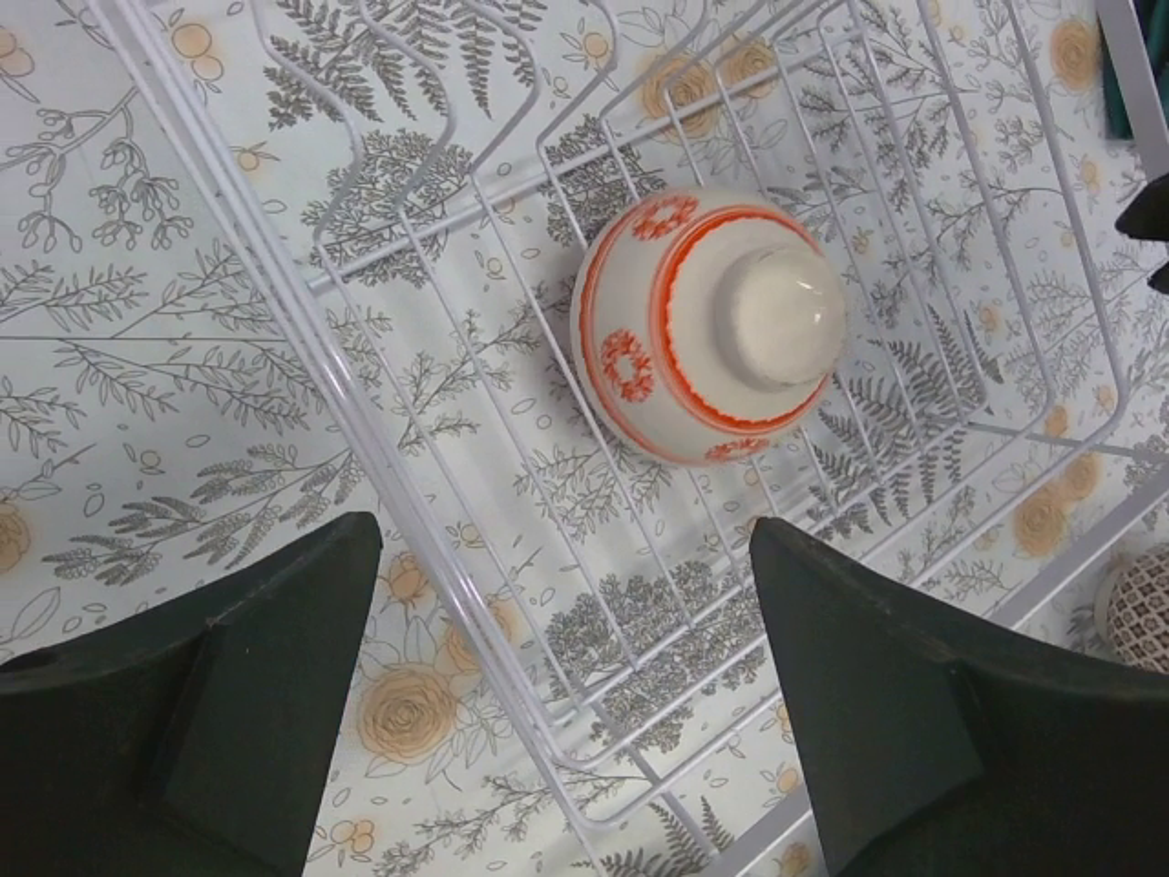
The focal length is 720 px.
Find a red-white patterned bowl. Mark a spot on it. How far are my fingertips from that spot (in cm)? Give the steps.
Where the fingertips would meet: pixel (563, 532), depth ≈ 14.9 cm
Red-white patterned bowl: pixel (713, 331), depth ≈ 24.1 cm
Forward = object depth − fingertip depth = 24.1 − 14.9 = 9.2 cm
Right of the fingertips ≈ 4.9 cm
Down from the fingertips ≈ -5.6 cm
Distance = √(forward² + right² + down²) = √(9.2² + 4.9² + (-5.6)²) = 11.8 cm
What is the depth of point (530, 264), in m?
0.30
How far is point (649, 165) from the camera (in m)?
0.31
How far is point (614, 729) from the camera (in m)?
0.32
